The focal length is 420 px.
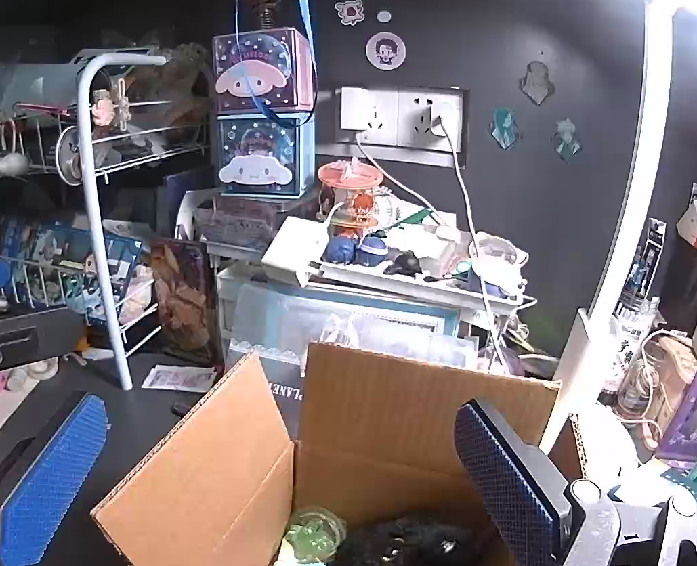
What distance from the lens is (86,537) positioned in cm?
24.6

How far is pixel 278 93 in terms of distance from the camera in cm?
37.6

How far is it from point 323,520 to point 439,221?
0.366 m

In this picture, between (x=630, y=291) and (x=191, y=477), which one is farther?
(x=630, y=291)

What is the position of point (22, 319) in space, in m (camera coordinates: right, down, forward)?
(-0.109, 0.013, 0.110)

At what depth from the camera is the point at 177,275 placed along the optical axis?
1.505ft

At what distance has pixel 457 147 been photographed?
1.620 feet

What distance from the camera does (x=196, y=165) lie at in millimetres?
558

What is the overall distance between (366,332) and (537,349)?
0.926 ft

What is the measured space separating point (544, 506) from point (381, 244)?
0.342 m

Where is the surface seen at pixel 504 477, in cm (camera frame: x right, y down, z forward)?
(3.9, 4.6, 8.7)

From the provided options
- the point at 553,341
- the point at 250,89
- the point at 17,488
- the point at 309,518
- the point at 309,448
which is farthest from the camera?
the point at 553,341

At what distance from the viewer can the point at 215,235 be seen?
0.429 m

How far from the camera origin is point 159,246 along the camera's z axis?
447 mm

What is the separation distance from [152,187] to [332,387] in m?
0.528

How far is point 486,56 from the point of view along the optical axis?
1.422ft

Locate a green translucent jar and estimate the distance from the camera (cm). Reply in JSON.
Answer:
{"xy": [311, 532], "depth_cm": 24.8}

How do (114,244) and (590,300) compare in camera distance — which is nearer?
(114,244)
